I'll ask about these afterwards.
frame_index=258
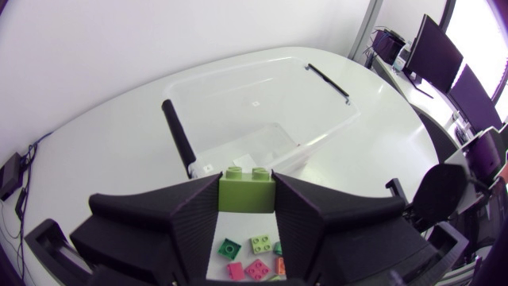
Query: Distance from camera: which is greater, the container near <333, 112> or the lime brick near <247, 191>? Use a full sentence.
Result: Of the container near <333, 112> and the lime brick near <247, 191>, the camera is farther from the container.
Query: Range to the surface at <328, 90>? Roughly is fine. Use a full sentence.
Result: The depth of the surface at <328, 90> is 12 inches.
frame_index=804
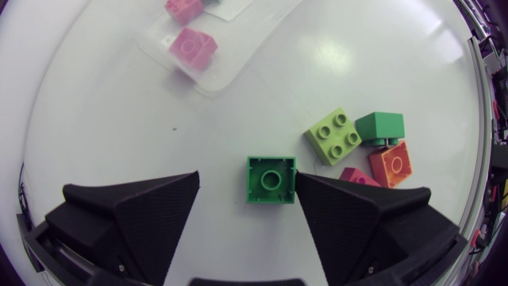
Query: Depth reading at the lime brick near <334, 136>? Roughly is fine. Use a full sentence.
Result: In camera coordinates, the lime brick near <334, 136> has a depth of 5 inches.
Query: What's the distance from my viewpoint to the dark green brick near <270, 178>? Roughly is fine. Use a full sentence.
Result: The camera's distance to the dark green brick near <270, 178> comes out to 5 inches.
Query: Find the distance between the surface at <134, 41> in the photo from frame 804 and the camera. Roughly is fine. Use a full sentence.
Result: In camera coordinates, the surface at <134, 41> in the photo from frame 804 has a depth of 7 inches.
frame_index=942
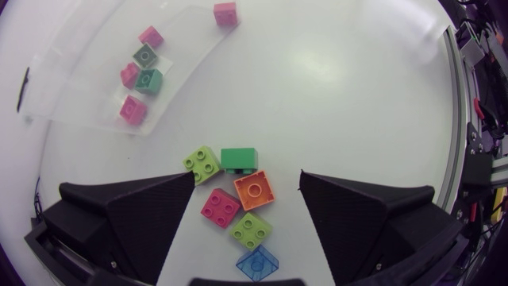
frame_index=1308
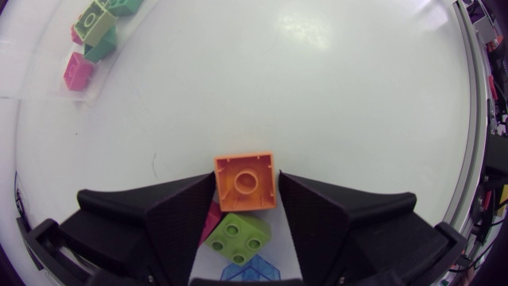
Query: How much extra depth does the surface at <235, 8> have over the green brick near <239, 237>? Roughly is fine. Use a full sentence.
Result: The depth of the surface at <235, 8> minus the depth of the green brick near <239, 237> comes out to 1 inch.
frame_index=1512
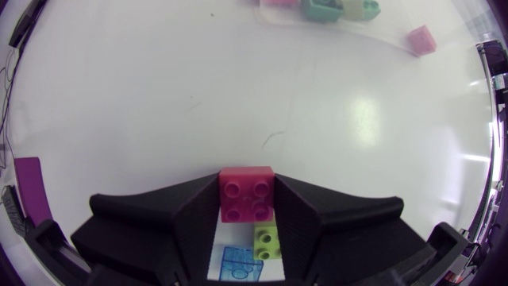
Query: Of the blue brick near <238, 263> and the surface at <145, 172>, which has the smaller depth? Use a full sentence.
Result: From the camera's viewpoint, the closer of the blue brick near <238, 263> and the surface at <145, 172> is the blue brick near <238, 263>.
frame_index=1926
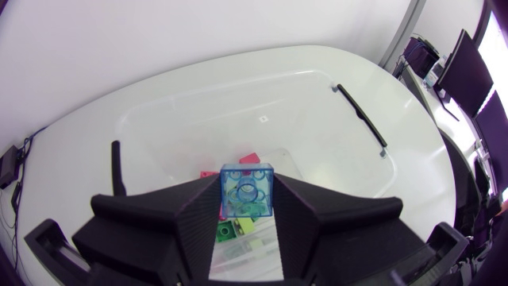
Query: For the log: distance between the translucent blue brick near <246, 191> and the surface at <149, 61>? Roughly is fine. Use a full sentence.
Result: From the translucent blue brick near <246, 191> to the surface at <149, 61> it is 19 inches.
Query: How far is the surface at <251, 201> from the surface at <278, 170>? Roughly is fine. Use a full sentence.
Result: Taking depth into account, the surface at <251, 201> and the surface at <278, 170> are 10 inches apart.
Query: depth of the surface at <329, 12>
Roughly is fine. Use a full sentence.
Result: The photo places the surface at <329, 12> at a depth of 22 inches.
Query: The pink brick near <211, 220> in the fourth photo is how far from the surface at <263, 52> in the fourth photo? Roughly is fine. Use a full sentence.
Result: The Euclidean distance from the surface at <263, 52> in the fourth photo to the pink brick near <211, 220> in the fourth photo measures 5 inches.
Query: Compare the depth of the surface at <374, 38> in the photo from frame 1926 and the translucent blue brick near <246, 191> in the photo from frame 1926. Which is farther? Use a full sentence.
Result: Out of the surface at <374, 38> in the photo from frame 1926 and the translucent blue brick near <246, 191> in the photo from frame 1926, the one further from the camera is the surface at <374, 38> in the photo from frame 1926.
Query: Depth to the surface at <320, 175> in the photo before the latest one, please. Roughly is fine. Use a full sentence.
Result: The range from the camera to the surface at <320, 175> in the photo before the latest one is 5 inches.
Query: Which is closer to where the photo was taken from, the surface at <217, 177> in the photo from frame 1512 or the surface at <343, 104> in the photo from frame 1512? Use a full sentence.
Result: Of the two, the surface at <217, 177> in the photo from frame 1512 and the surface at <343, 104> in the photo from frame 1512, the one nearest the camera is the surface at <217, 177> in the photo from frame 1512.
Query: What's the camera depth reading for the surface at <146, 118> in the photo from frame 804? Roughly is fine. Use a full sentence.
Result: Relative to the camera, the surface at <146, 118> in the photo from frame 804 sits at a depth of 6 inches.
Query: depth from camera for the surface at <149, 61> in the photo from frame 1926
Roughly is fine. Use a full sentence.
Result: Looking through the camera, the surface at <149, 61> in the photo from frame 1926 is about 17 inches away.
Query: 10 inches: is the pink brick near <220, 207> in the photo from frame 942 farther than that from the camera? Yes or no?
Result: No.
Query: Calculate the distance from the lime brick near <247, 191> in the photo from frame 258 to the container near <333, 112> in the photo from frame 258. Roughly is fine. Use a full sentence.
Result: In the real scene, the lime brick near <247, 191> in the photo from frame 258 and the container near <333, 112> in the photo from frame 258 are separated by 12 inches, point to point.
